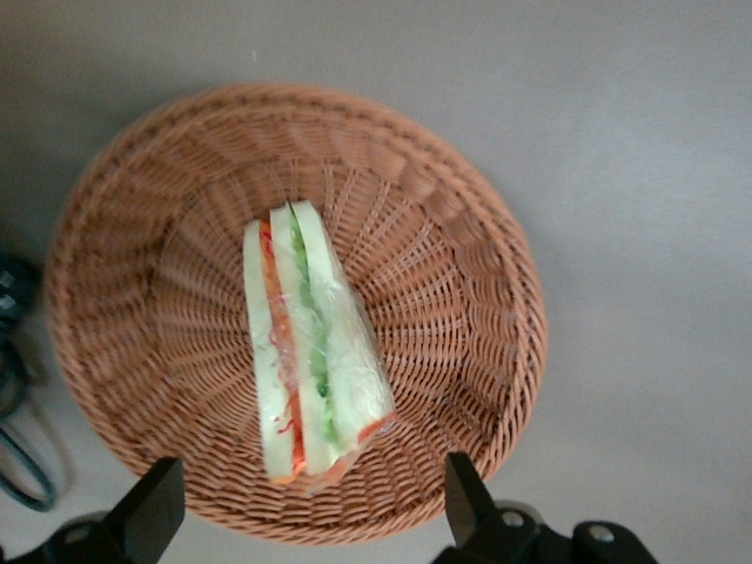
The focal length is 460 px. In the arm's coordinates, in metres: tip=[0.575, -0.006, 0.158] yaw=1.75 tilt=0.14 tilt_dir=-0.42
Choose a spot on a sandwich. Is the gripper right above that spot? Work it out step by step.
Sandwich: pixel (310, 346)
Going straight down, the gripper lands at: (362, 362)
Error right in the picture ≈ -0.024 m
Error up in the picture ≈ 0.009 m
Picture right, in the arm's axes = (cos(yaw), sin(yaw)) = (cos(1.75), sin(1.75)) = (-0.178, 0.984)
Picture up, in the arm's axes = (-sin(yaw), cos(yaw)) = (-0.984, -0.178)
Move = error right × picture right + error up × picture up = -0.024 × (-0.178, 0.984) + 0.009 × (-0.984, -0.178) = (-0.005, -0.025) m
Goal = tip + move = (0.575, -0.006) + (-0.005, -0.025) = (0.570, -0.031) m
Length of the move = √((-0.005)² + (-0.025)²) = 0.025 m
Lined up (within 0.02 m)? 0.025 ≥ 0.02, so no
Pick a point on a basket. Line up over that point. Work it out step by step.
Basket: pixel (470, 295)
Going straight down, the gripper lands at: (362, 362)
Error right in the picture ≈ 0.060 m
Error up in the picture ≈ 0.011 m
Picture right, in the arm's axes = (cos(yaw), sin(yaw)) = (cos(1.75), sin(1.75)) = (-0.178, 0.984)
Picture up, in the arm's axes = (-sin(yaw), cos(yaw)) = (-0.984, -0.178)
Move = error right × picture right + error up × picture up = 0.060 × (-0.178, 0.984) + 0.011 × (-0.984, -0.178) = (-0.022, 0.057) m
Goal = tip + move = (0.575, -0.006) + (-0.022, 0.057) = (0.553, 0.051) m
Length of the move = √((-0.022)² + 0.057²) = 0.061 m
Already lined up (within 0.02 m)? 0.061 ≥ 0.02, so no
